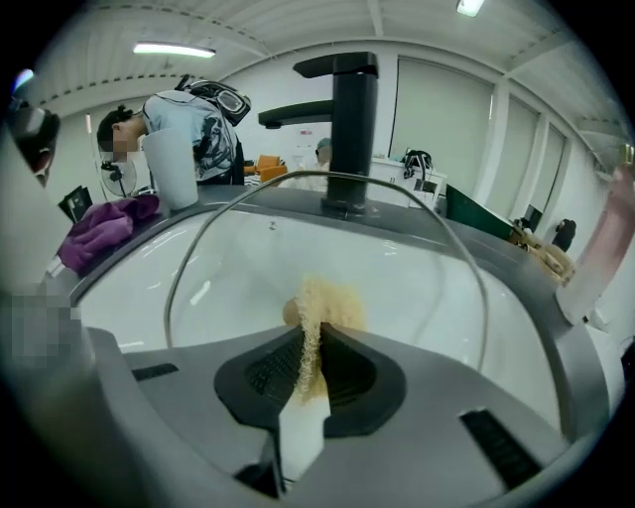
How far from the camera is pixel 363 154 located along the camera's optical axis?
14.7 cm

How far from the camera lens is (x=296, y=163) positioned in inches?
86.35

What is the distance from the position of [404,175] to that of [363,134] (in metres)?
1.93

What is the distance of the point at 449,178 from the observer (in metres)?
1.76

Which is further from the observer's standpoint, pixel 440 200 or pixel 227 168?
pixel 440 200

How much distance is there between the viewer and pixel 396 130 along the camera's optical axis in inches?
68.41

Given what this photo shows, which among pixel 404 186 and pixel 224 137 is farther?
pixel 404 186

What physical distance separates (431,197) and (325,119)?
2.13m

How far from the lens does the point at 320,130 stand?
1.98 metres

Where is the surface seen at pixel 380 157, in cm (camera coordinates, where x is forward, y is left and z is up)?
(191.7, -92.1, 139.0)

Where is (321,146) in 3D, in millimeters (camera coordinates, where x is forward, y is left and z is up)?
(1495, -36, 1186)

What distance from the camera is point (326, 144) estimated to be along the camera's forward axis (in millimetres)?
1467

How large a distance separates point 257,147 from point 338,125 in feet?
11.01

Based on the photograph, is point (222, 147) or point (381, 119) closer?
point (222, 147)

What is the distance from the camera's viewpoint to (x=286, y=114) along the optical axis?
0.15m

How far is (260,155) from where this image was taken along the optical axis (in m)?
2.64

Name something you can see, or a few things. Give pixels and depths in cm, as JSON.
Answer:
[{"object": "black faucet", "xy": [354, 130], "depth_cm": 13.2}]

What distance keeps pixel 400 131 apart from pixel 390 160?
501 mm
